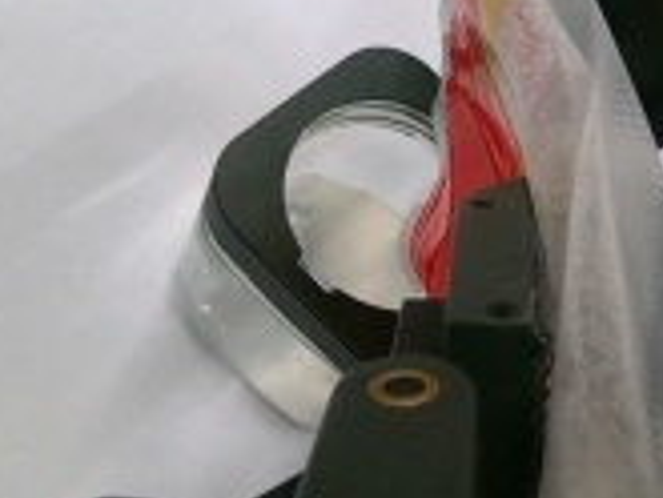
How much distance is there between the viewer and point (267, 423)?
27.5cm

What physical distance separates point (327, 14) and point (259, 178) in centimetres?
14.0

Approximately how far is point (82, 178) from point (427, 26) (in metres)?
0.142

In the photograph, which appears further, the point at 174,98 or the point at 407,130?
the point at 174,98

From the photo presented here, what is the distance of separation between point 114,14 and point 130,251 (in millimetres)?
84

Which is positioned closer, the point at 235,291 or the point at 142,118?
the point at 235,291

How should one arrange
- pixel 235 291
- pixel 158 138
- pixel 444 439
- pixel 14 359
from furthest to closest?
1. pixel 158 138
2. pixel 14 359
3. pixel 235 291
4. pixel 444 439

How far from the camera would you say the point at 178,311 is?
0.280m

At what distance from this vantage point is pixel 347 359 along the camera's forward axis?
0.206m

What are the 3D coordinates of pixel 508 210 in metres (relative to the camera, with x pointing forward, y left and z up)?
(0.106, -0.022, 0.005)

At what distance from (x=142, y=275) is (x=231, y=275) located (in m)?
0.071

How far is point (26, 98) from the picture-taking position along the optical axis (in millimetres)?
290

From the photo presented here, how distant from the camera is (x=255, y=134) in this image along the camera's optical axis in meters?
0.215

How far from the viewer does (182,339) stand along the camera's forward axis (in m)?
0.277

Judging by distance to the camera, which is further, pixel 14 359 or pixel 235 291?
pixel 14 359

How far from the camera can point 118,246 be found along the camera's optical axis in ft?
0.923

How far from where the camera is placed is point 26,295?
0.270 metres

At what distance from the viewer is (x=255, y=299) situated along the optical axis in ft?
0.712

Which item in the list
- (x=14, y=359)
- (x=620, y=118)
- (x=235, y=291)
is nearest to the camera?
(x=620, y=118)

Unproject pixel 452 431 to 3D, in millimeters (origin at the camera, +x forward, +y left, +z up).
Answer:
(70, -10, -15)

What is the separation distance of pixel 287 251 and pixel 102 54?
0.131 meters

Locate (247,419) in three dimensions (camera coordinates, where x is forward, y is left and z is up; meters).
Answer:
(0.274, 0.024, -0.052)
